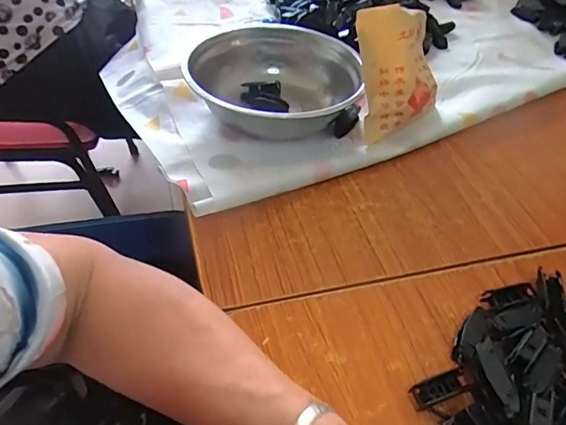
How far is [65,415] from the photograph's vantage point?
0.674 metres

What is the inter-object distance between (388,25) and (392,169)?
0.148 meters

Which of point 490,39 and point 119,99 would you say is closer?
point 119,99

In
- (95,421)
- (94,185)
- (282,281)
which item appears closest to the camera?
(282,281)

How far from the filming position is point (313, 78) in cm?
56.1

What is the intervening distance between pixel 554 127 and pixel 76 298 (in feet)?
1.910

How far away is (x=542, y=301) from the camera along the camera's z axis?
387 millimetres

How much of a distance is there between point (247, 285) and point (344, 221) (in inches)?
4.73

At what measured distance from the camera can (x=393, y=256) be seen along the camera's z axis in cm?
41.9

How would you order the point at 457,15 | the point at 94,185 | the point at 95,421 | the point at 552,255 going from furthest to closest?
the point at 94,185 → the point at 457,15 → the point at 95,421 → the point at 552,255

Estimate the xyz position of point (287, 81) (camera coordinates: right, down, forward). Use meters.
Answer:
(0.005, -0.165, 0.576)

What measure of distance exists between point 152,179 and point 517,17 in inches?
36.52

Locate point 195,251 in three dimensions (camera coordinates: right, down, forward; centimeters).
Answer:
(-7.7, 3.5, 40.6)

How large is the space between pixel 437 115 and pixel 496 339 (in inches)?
11.63

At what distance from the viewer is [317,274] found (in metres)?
0.398

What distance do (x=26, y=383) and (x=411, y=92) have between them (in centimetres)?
67.6

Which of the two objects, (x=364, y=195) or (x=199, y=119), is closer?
(x=364, y=195)

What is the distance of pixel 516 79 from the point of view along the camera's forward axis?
0.635m

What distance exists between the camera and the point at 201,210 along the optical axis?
1.327 ft

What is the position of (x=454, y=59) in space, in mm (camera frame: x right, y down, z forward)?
(252, -224, 670)

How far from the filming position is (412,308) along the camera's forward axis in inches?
15.14

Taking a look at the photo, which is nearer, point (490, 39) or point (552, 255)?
point (552, 255)

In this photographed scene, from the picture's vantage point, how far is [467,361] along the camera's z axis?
0.345 m
